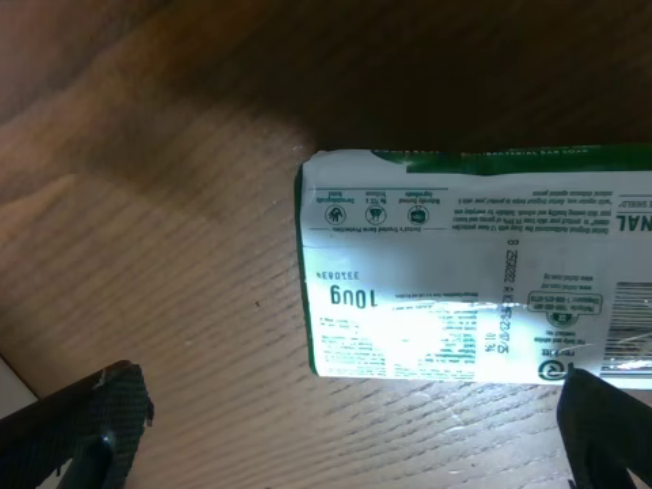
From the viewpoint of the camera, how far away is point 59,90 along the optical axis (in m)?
0.128

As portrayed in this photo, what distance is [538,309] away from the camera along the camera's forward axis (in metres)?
0.094

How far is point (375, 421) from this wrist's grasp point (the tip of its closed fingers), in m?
0.062

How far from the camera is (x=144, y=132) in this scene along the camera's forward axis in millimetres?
127

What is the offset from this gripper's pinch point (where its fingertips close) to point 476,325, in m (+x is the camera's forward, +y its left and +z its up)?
(0.004, -0.030, 0.016)

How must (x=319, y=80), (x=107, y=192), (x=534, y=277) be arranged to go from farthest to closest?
1. (x=107, y=192)
2. (x=319, y=80)
3. (x=534, y=277)

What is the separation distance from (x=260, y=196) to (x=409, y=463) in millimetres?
107

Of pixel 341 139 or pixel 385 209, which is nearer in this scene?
pixel 385 209

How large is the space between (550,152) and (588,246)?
0.021 metres

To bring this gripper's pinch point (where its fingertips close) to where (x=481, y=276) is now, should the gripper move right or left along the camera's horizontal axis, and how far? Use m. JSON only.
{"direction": "right", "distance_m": 0.030}

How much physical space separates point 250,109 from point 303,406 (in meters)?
0.100

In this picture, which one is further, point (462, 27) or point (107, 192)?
point (107, 192)

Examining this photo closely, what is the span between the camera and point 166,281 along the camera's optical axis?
145mm

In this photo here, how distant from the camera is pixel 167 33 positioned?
0.381ft

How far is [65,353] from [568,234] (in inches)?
6.68

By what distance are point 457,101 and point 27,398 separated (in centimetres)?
18.2

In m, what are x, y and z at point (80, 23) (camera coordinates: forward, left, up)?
(0.119, 0.065, 0.059)

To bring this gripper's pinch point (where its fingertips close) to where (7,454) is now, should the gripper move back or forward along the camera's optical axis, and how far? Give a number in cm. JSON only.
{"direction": "back", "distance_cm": 3.1}

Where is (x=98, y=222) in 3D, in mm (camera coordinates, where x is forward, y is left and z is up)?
(141, 71, 7)

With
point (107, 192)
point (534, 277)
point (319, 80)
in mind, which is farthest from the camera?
point (107, 192)

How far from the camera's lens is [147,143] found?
0.128 m

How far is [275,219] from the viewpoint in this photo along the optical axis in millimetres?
130

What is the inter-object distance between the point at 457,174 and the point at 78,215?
117 mm

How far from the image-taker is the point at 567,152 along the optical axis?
90mm

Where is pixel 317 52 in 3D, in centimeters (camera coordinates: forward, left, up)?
(11.1, 0.2, 4.8)

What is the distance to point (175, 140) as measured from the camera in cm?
12.7

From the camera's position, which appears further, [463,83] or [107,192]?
[107,192]
